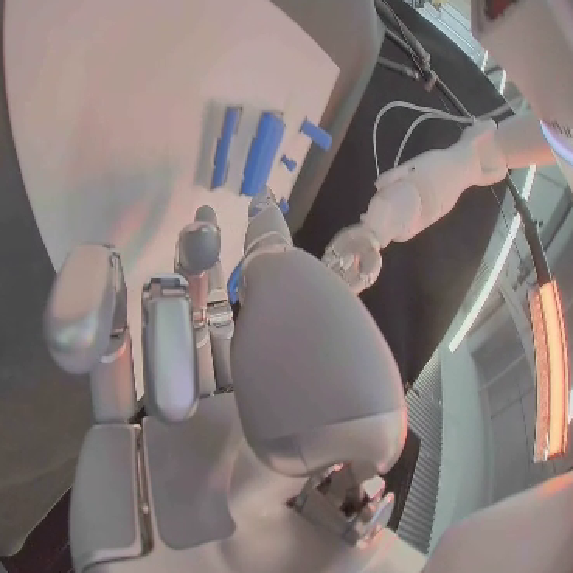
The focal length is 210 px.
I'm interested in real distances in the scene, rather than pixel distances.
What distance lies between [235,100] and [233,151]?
3.8 cm

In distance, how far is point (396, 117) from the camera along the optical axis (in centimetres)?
59.3

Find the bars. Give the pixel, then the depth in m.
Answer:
(263, 152), 0.160 m

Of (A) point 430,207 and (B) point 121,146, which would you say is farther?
(A) point 430,207

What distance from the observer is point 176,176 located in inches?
4.78

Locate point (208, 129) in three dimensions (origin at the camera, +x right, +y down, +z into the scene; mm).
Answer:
(-52, -88, 122)

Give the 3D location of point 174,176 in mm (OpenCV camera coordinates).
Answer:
(-75, -60, 120)

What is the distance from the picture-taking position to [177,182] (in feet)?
0.41

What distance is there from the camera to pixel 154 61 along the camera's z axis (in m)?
0.06

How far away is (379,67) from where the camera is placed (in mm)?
531

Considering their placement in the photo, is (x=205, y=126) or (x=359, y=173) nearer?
(x=205, y=126)

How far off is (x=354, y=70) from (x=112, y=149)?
491 mm

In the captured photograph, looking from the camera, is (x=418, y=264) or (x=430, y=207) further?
(x=418, y=264)

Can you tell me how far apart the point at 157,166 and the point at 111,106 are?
0.05 metres

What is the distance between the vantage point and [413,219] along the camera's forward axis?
34.6 cm

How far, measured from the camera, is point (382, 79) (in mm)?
549

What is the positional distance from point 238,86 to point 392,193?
32.0 cm

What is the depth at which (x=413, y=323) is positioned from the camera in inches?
43.18
